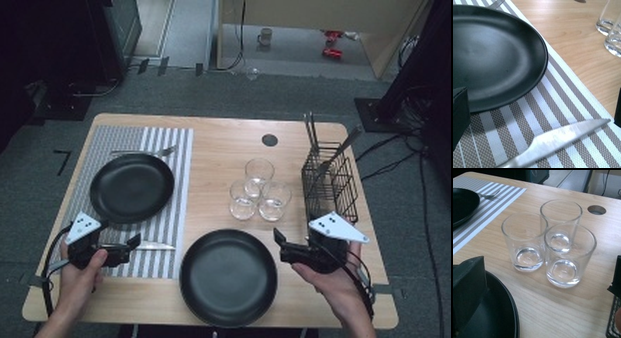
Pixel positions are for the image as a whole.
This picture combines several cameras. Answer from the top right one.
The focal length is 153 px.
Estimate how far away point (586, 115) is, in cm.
18.8
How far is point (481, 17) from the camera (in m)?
0.26
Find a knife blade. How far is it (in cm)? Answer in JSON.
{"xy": [555, 139], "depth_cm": 15.4}
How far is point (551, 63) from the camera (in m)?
0.24
